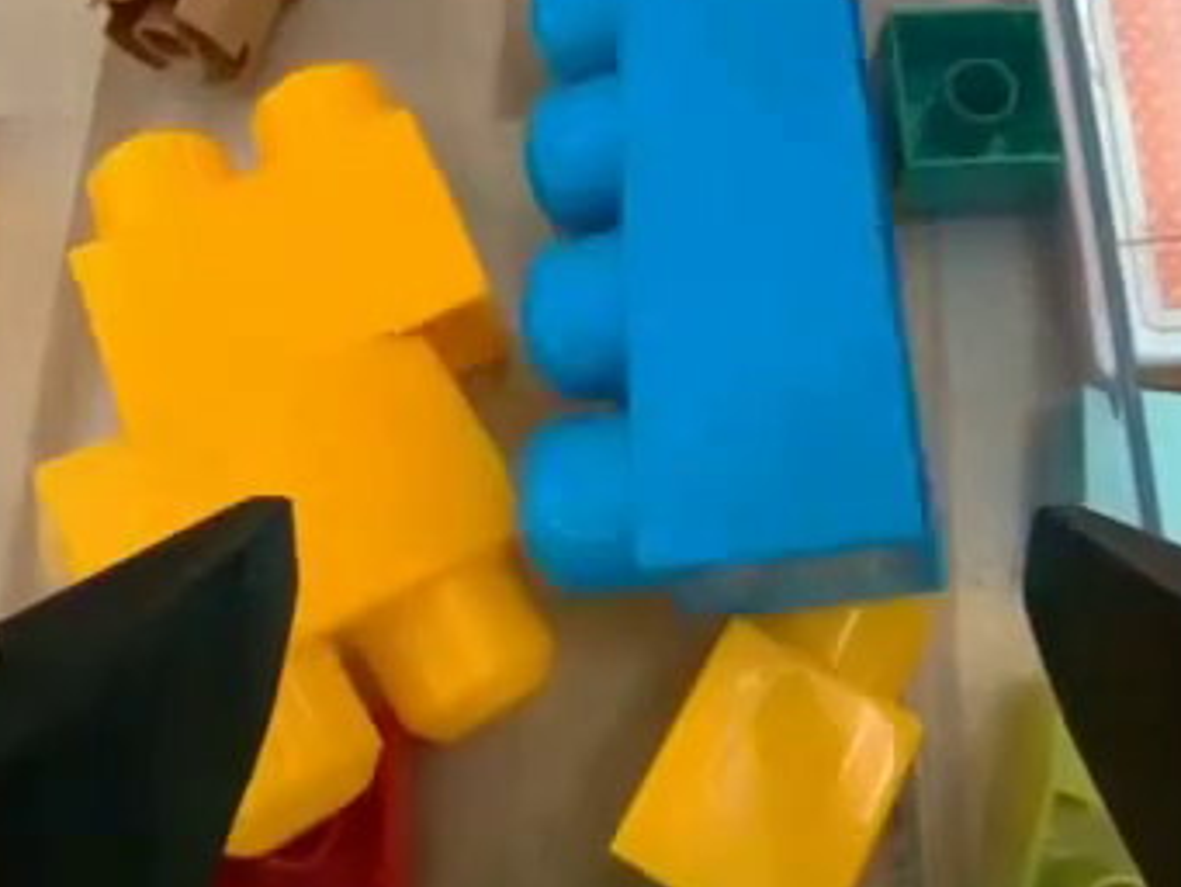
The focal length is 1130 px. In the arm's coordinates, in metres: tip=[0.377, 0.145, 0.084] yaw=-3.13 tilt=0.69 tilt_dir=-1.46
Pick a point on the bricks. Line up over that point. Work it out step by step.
Bricks: pixel (735, 247)
Where the gripper would land: (664, 607)
Error right in the image ≈ 0.012 m
Error up in the image ≈ 0.050 m
Image right, in the arm's axes = (cos(yaw), sin(yaw)) = (cos(-3.13), sin(-3.13)) = (-1.000, -0.012)
Image up, in the arm's axes = (-sin(yaw), cos(yaw)) = (0.012, -1.000)
Move = error right × image right + error up × image up = 0.012 × (-1.000, -0.012) + 0.050 × (0.012, -1.000) = (-0.011, -0.050) m
Goal = tip + move = (0.377, 0.145) + (-0.011, -0.050) = (0.366, 0.095) m
Length of the move = √((-0.011)² + (-0.050)²) = 0.051 m
Lined up before the move (within 0.02 m)? 0.051 ≥ 0.02, so no
